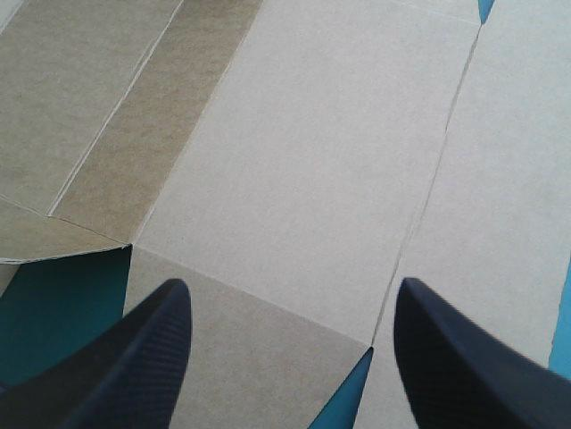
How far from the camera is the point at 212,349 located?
30.2 cm

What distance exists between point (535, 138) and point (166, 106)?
0.970 ft

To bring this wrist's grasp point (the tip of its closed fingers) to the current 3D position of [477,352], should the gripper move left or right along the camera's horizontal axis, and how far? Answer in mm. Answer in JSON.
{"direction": "right", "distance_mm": 34}

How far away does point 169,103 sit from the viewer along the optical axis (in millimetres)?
386

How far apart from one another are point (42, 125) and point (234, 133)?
0.185 metres

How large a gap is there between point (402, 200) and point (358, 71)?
0.397 ft

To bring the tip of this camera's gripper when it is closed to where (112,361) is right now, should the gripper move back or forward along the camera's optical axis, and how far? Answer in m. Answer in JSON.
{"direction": "back", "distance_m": 0.043}

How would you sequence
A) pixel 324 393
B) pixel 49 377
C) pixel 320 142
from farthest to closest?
pixel 320 142, pixel 324 393, pixel 49 377

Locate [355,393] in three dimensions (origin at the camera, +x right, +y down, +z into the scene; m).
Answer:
(0.045, 0.126, 0.281)

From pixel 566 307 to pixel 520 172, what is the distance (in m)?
0.096

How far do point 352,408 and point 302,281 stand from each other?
86 millimetres

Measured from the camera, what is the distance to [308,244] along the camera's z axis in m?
0.321

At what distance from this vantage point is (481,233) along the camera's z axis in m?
0.308

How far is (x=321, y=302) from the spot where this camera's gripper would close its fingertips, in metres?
0.189

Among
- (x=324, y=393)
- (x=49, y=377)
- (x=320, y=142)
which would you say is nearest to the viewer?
(x=49, y=377)

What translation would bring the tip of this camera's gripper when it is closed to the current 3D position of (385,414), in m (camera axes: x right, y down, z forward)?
(0.061, 0.103, 0.152)

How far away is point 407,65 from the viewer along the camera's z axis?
36.8 centimetres

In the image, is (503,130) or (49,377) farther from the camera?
(503,130)

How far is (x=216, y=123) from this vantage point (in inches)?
14.62

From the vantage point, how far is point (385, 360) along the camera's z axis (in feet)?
0.934

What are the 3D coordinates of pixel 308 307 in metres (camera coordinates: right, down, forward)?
(0.016, 0.079, 0.304)

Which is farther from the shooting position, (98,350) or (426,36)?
(426,36)

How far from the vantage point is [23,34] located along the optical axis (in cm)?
45.5

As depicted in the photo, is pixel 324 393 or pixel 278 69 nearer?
pixel 324 393

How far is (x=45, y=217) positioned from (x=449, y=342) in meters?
0.361

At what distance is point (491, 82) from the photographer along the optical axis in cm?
35.0

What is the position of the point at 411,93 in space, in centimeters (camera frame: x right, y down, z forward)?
(10.2, -8.1, 35.7)
